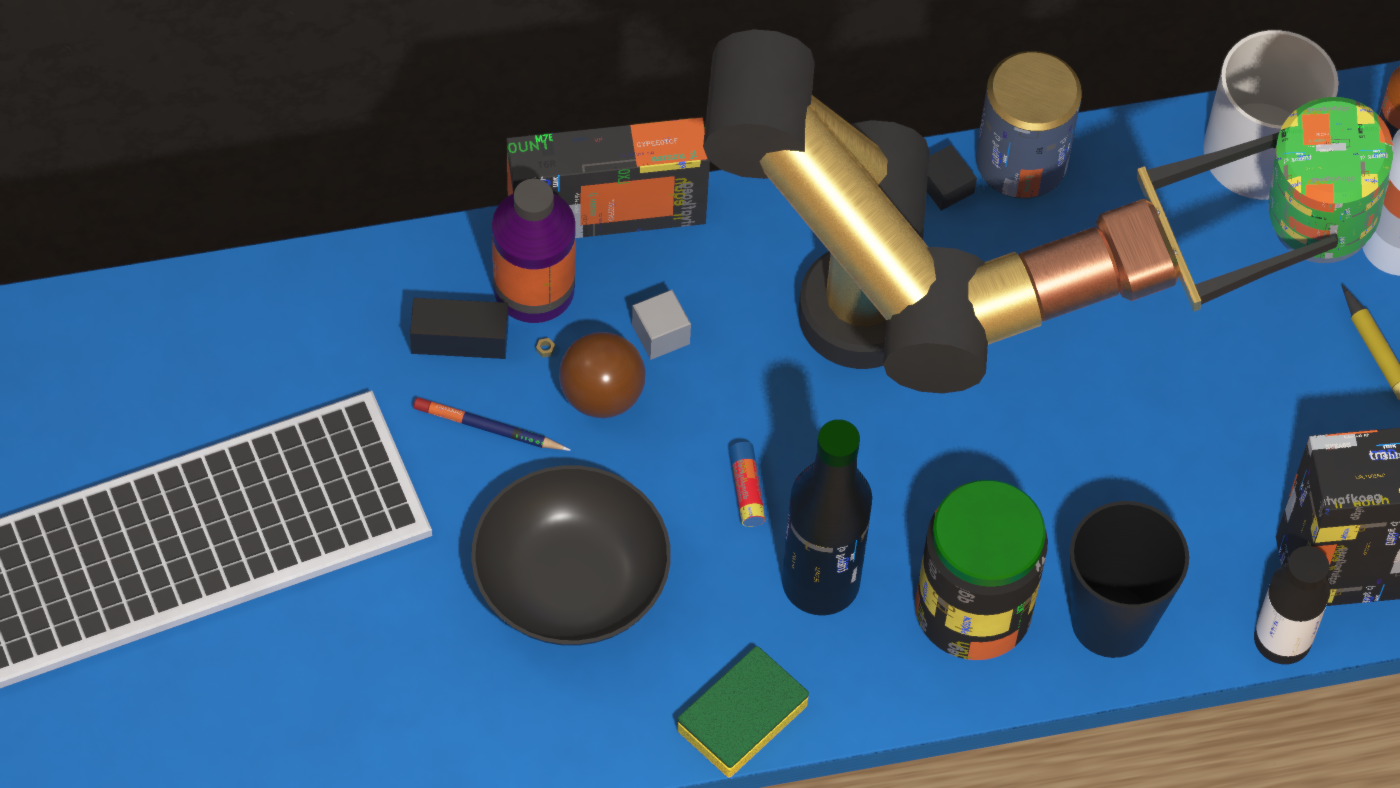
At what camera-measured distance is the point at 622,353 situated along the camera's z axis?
128.71 inches

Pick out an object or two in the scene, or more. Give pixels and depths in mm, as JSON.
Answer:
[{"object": "cup", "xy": [1123, 575], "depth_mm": 3240}, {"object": "can", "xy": [1028, 124], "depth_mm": 3325}]

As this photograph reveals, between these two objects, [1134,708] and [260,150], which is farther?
[260,150]

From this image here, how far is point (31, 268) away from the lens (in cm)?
397.5

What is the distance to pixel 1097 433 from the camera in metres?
3.320

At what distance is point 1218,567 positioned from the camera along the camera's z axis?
3268mm

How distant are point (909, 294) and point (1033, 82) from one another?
32.3cm

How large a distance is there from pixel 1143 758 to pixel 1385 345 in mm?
669

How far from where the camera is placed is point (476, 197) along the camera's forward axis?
158.55 inches

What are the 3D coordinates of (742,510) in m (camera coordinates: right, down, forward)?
(0.032, 0.089, 3.263)

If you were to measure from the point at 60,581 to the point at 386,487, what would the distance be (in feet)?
0.839

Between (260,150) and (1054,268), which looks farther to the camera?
(260,150)

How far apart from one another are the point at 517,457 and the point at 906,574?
1.028ft

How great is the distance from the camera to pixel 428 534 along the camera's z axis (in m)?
3.254

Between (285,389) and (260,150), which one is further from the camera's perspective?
(260,150)

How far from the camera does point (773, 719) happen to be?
316.9 cm

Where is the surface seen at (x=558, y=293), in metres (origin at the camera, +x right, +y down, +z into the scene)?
(-0.110, -0.078, 3.324)

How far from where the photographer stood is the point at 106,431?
329.4 cm
